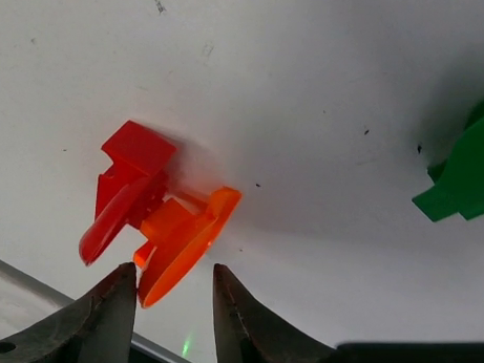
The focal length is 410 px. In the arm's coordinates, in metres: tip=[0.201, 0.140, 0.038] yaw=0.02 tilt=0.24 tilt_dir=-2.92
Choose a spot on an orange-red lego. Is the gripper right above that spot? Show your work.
Orange-red lego: at (159, 213)
Where the gripper would land: (173, 272)
Gap right in the image ≈ -0.008 m
Gap up in the image ≈ 0.015 m
Image right, in the arm's axes = (cos(yaw), sin(yaw)) = (cos(0.02), sin(0.02)) = (1.000, 0.020)
Image up, in the arm's axes = (-sin(yaw), cos(yaw)) = (-0.020, 1.000)
Move = gap right × image right + gap up × image up = -0.008 × (1.000, 0.020) + 0.015 × (-0.020, 1.000) = (-0.008, 0.015) m
Target = tip + move = (0.201, 0.140) + (-0.008, 0.015) = (0.193, 0.155) m
Distance to move = √((-0.008)² + 0.015²) = 0.017 m
Lined up (within 0.02 m)? 0.017 < 0.02, so yes
